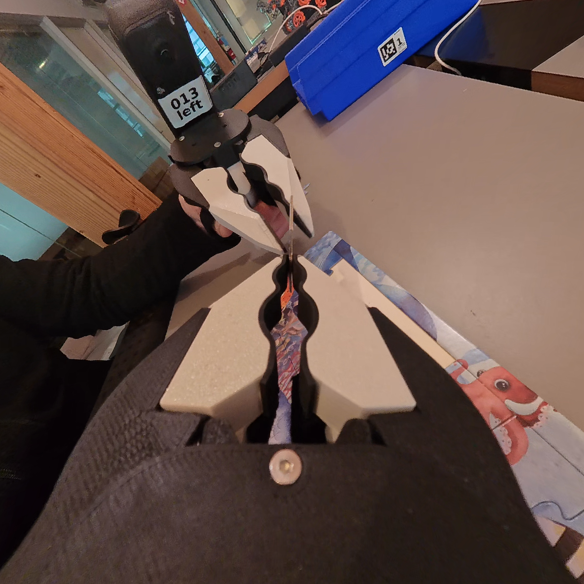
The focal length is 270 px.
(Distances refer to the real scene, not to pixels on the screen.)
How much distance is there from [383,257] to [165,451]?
217mm

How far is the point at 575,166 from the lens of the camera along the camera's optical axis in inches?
7.03

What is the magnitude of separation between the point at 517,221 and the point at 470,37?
0.353 metres

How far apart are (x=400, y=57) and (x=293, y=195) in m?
0.445

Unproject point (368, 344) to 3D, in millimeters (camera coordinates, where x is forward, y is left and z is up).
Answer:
(82, -23, -16)

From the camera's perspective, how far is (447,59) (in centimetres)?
35.7

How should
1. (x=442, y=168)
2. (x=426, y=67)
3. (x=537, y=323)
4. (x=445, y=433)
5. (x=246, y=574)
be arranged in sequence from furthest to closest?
(x=426, y=67), (x=442, y=168), (x=537, y=323), (x=445, y=433), (x=246, y=574)

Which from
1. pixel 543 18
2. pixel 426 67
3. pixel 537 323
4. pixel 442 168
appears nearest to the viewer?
pixel 537 323

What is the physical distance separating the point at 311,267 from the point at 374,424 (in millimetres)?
71

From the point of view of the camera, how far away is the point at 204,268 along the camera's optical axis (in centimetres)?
44.7

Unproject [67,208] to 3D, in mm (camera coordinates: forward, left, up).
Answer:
(715, 616, 231)

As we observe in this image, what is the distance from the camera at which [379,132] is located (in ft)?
1.176

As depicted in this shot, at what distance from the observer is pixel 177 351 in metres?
0.078

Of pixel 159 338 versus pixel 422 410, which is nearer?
pixel 422 410

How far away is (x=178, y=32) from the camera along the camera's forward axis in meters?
0.166

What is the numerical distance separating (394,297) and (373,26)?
1.470 feet

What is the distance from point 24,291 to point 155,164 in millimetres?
4507

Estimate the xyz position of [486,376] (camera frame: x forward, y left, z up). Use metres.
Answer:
(0.147, -0.104, -0.045)

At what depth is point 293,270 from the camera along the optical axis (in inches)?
5.03

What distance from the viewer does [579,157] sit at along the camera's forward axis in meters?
0.180

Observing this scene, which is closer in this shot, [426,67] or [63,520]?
[63,520]

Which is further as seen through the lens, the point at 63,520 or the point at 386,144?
the point at 386,144

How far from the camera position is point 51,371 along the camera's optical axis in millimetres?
359
